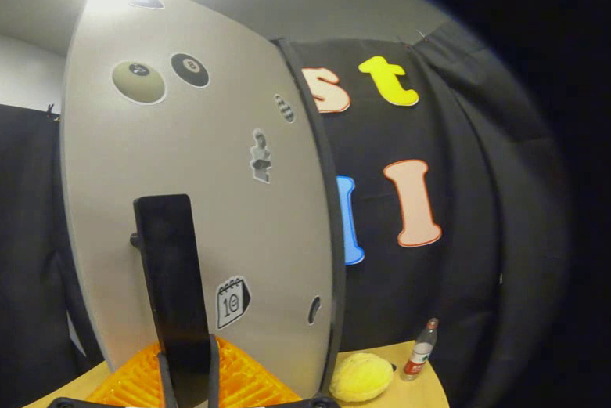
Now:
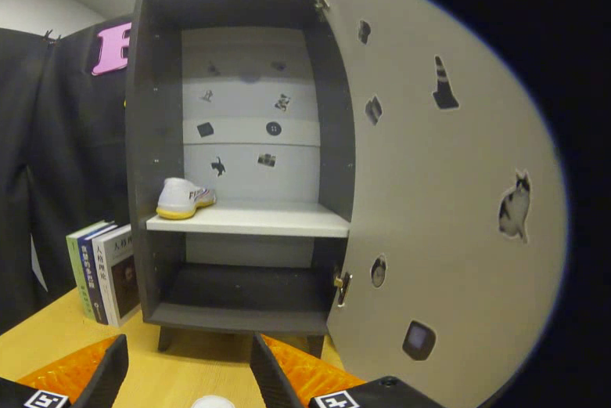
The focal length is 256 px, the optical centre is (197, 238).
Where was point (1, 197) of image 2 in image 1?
[37, 282]
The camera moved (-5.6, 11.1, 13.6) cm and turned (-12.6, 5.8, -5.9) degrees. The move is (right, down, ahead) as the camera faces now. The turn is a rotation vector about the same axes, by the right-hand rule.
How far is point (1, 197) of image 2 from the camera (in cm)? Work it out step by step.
Match in image 1: (37, 282)
Lens distortion: too large to triangulate
Depth ≈ 72.7 cm
